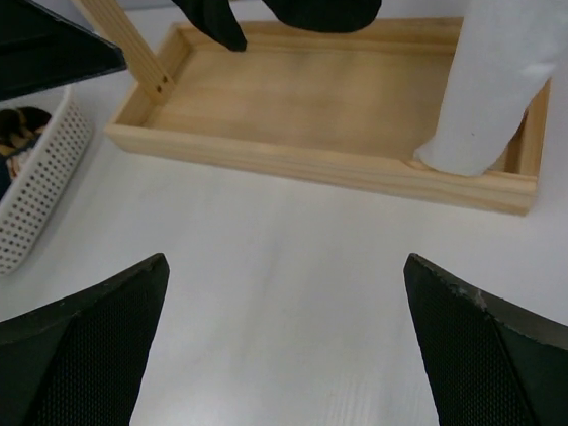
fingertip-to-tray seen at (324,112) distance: 42 centimeters
